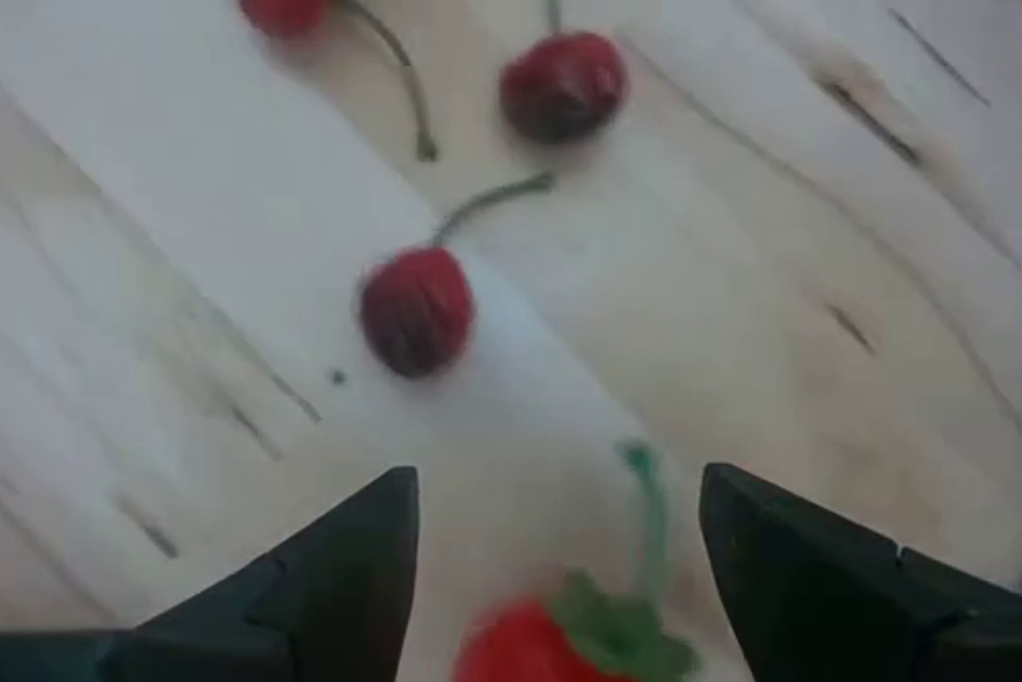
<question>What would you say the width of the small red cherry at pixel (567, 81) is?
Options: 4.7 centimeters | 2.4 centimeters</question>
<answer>2.4 centimeters</answer>
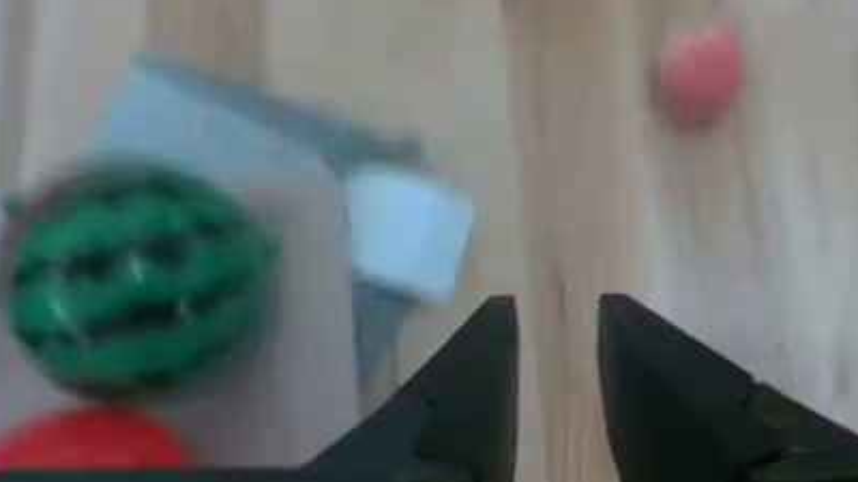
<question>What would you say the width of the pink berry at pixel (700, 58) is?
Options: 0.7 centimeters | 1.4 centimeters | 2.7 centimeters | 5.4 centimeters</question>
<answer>2.7 centimeters</answer>
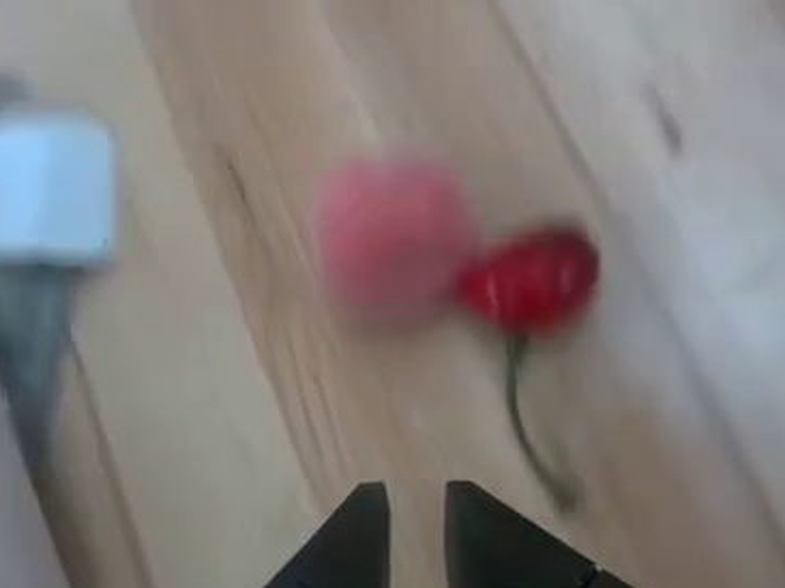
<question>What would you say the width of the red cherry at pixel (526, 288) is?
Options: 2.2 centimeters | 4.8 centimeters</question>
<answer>2.2 centimeters</answer>
